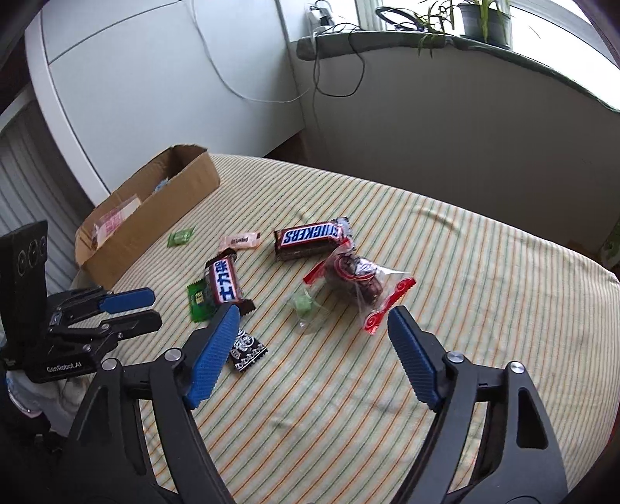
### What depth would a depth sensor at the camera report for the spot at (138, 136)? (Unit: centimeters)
35.5 cm

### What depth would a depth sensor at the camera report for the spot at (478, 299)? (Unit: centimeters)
16.3 cm

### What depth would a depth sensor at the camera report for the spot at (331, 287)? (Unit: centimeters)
19.8 cm

